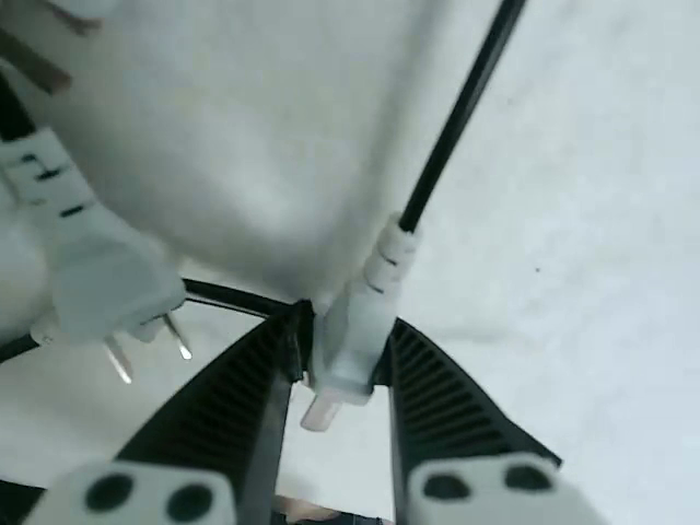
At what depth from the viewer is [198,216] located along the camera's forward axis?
0.113 m

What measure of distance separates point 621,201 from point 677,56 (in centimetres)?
2.9

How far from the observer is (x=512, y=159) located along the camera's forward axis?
0.318ft

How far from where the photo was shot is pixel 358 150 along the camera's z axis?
9.8 cm

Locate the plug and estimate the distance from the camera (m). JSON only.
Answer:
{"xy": [356, 301], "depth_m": 0.106}

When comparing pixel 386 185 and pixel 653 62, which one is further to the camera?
pixel 386 185

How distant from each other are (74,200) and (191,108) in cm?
2.7

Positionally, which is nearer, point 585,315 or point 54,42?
point 54,42

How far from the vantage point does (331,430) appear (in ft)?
0.561

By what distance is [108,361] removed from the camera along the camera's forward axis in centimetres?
15.5

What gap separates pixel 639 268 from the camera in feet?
0.368

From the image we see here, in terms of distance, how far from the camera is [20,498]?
8.84 inches

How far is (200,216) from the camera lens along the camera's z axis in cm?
11.3

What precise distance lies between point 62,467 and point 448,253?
7.71 inches

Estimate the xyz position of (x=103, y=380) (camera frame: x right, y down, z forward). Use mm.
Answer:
(-79, 41, 163)

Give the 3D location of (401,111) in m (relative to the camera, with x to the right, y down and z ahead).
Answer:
(0.011, -0.027, 0.092)

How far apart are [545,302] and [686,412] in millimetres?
67

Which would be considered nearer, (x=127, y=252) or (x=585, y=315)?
(x=127, y=252)
